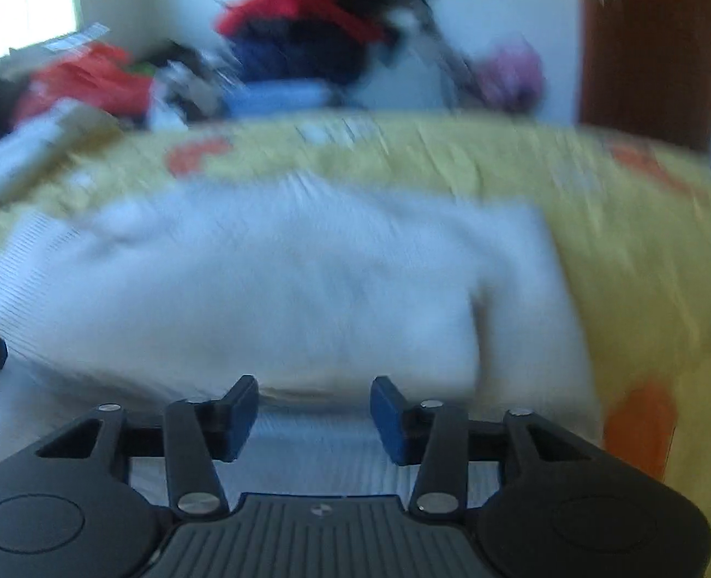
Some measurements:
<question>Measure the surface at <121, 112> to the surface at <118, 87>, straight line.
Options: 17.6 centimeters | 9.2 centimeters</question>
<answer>9.2 centimeters</answer>
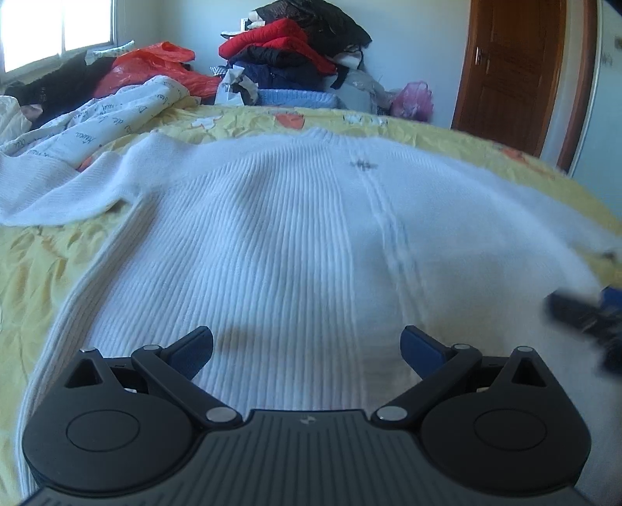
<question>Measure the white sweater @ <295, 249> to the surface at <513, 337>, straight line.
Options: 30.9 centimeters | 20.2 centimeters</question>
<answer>20.2 centimeters</answer>
